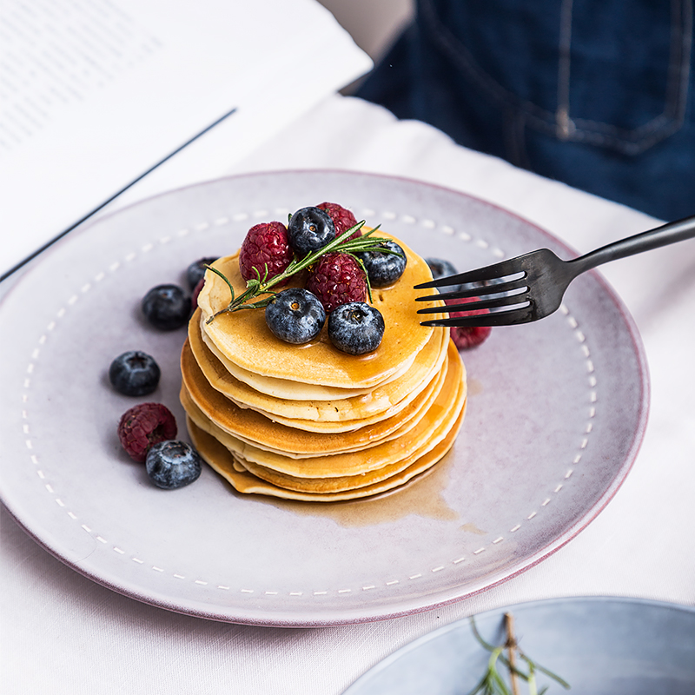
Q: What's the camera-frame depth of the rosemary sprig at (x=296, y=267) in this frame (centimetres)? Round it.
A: 34 centimetres.
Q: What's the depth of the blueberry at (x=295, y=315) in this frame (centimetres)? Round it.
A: 33 centimetres.
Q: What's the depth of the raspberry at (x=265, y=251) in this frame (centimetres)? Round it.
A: 35 centimetres.
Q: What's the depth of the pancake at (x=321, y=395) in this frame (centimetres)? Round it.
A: 34 centimetres.
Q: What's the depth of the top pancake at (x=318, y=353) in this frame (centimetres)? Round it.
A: 34 centimetres.
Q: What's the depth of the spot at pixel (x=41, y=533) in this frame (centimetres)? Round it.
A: 33 centimetres.
